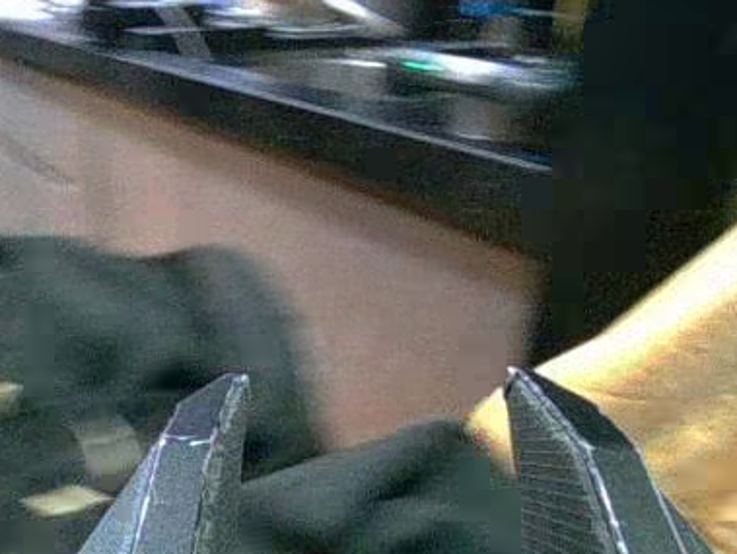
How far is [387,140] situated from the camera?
55.5 centimetres

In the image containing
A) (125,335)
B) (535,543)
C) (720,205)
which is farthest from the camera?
(720,205)

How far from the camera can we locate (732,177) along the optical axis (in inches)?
13.74

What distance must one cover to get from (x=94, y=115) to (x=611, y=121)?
727mm

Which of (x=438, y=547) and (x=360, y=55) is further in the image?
(x=360, y=55)

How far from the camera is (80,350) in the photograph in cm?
20.9

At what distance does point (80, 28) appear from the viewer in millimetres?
940

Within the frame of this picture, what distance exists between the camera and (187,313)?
0.846 feet

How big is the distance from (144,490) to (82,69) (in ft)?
3.122

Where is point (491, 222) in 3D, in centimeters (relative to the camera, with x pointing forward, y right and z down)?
(50.5, 7.4, -3.3)

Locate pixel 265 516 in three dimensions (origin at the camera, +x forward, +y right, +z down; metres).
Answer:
(0.170, -0.022, 0.052)

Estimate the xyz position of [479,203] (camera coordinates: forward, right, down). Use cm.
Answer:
(50.6, 6.7, -4.6)

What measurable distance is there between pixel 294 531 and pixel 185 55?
83.7 cm

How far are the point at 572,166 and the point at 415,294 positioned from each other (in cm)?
20.3

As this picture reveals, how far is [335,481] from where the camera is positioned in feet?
0.612

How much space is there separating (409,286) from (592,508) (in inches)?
19.85

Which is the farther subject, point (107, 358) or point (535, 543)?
point (107, 358)

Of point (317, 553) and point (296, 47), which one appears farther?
point (296, 47)

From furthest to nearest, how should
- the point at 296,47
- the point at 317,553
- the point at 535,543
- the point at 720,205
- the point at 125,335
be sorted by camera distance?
1. the point at 296,47
2. the point at 720,205
3. the point at 125,335
4. the point at 317,553
5. the point at 535,543

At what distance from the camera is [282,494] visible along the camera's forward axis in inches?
6.89

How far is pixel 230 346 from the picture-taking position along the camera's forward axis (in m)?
0.256

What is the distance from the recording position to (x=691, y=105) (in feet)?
1.159

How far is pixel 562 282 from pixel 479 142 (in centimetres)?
12.4
